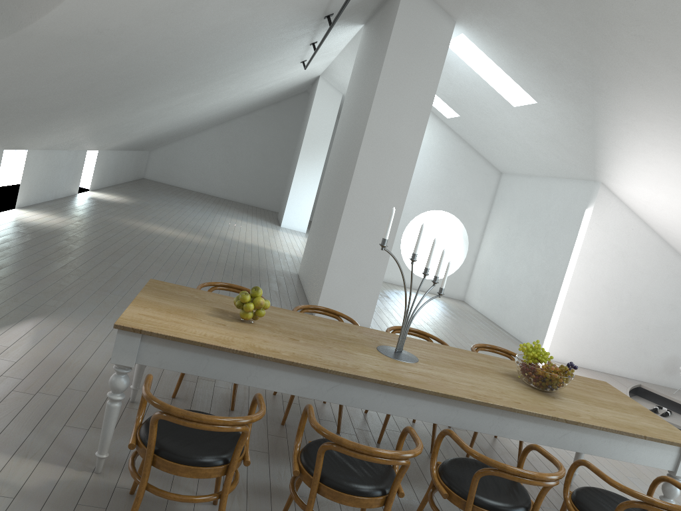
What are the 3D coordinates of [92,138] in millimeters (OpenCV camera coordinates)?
(-4327, -1742, 10298)

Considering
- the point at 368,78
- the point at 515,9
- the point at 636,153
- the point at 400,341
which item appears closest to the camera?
the point at 400,341

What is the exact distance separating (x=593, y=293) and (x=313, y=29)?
538cm

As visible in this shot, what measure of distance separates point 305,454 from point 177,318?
3.27ft

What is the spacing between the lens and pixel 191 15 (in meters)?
4.89

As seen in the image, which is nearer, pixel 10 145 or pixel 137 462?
pixel 137 462

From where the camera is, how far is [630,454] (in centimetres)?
336

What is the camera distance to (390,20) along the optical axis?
713 centimetres

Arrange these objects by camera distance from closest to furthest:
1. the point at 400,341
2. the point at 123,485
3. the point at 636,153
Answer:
the point at 123,485 → the point at 400,341 → the point at 636,153

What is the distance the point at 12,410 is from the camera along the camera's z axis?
3325 millimetres

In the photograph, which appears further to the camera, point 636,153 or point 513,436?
point 636,153

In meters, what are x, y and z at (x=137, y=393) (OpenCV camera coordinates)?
(-1.35, 1.04, 3.94)

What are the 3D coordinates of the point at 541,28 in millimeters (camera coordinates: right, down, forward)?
(1947, -2027, 5704)

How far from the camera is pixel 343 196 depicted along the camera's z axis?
728cm

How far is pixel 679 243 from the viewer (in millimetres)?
8182

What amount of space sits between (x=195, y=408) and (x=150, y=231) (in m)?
6.59

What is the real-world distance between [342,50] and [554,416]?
978 centimetres

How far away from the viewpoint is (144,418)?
3636 millimetres

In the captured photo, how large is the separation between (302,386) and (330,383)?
0.15 meters

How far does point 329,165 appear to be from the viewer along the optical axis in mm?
9281

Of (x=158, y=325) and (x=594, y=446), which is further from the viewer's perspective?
(x=594, y=446)

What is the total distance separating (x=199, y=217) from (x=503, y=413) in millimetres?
11125

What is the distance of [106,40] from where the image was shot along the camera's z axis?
4663 mm
